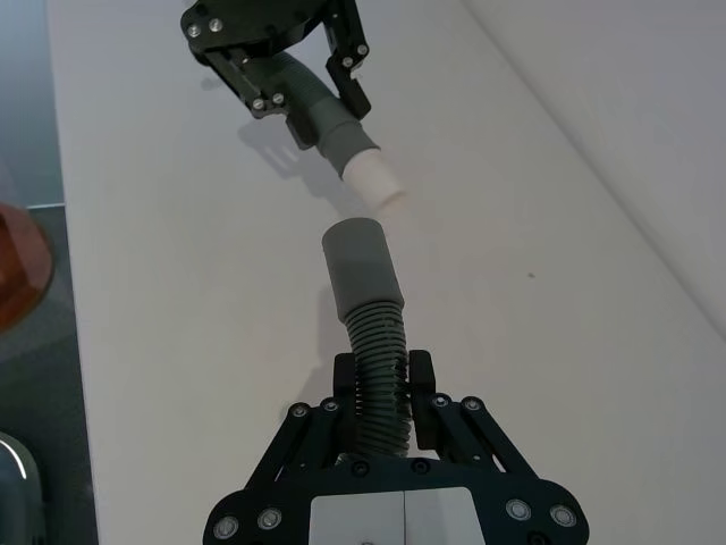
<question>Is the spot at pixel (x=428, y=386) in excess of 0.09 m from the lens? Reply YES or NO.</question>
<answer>YES</answer>
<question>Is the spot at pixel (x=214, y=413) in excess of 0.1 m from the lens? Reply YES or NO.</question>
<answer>YES</answer>
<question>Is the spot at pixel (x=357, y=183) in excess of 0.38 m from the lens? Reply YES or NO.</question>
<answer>NO</answer>
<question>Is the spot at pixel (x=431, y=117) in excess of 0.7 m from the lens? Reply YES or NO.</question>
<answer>NO</answer>
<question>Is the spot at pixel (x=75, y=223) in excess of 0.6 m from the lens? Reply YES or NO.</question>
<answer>NO</answer>
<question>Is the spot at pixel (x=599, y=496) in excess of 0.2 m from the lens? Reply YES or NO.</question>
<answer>YES</answer>
